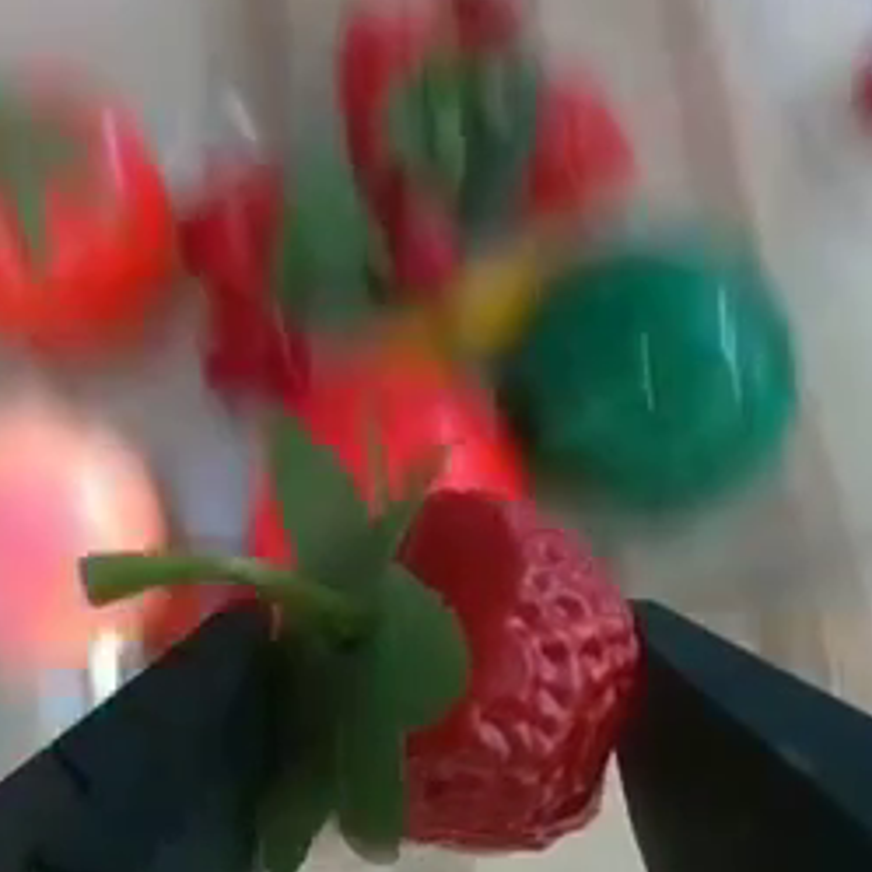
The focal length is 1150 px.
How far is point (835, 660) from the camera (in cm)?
26.5
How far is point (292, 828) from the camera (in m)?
0.095
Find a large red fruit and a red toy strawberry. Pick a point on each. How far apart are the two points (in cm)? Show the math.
Large red fruit: at (513, 761), depth ≈ 8.9 cm
Red toy strawberry: at (457, 649), depth ≈ 8.8 cm
Difference in the image plane ≈ 1.0 cm
Depth difference = 8.9 − 8.8 = 0.1 cm
Total distance = √(difference in the image plane² + depth difference²) = √(1.0² + 0.1²) = 1.0 cm
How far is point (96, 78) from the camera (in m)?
0.280
